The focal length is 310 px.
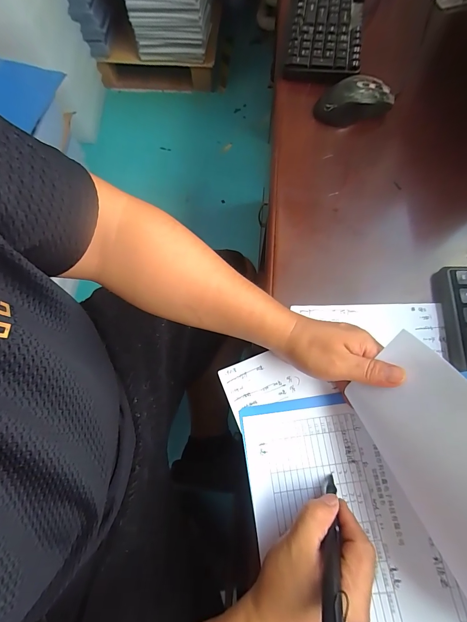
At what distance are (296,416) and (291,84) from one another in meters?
0.497

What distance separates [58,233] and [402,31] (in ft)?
2.185

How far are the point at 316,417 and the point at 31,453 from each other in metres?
0.263

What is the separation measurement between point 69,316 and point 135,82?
143.2 centimetres

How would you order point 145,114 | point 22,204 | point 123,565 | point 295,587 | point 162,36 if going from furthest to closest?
1. point 145,114
2. point 162,36
3. point 123,565
4. point 295,587
5. point 22,204

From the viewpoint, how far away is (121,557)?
36.1 centimetres

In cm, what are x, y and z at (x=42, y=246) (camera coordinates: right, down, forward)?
(-14.2, -4.8, 22.8)

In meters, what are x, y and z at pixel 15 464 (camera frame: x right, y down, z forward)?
(-0.157, 0.111, 0.220)

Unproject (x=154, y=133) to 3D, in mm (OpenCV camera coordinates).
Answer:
(-359, -803, 1383)

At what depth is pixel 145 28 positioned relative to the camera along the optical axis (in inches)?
45.17

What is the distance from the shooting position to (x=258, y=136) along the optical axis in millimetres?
1223

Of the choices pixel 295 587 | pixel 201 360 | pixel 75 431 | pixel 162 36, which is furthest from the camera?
pixel 162 36

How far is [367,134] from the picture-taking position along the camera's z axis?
479mm

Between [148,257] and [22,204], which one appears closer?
[22,204]

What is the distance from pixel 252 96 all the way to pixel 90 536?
57.09 inches

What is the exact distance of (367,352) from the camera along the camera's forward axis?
0.282 m

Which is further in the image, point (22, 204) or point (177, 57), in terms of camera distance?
point (177, 57)

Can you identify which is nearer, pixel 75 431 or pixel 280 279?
pixel 75 431

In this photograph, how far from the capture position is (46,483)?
0.815ft

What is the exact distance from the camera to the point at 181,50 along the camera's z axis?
119.0 centimetres

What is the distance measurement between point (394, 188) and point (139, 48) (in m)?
1.310

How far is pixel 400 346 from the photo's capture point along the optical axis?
264 millimetres

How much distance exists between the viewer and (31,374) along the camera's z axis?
0.228 m
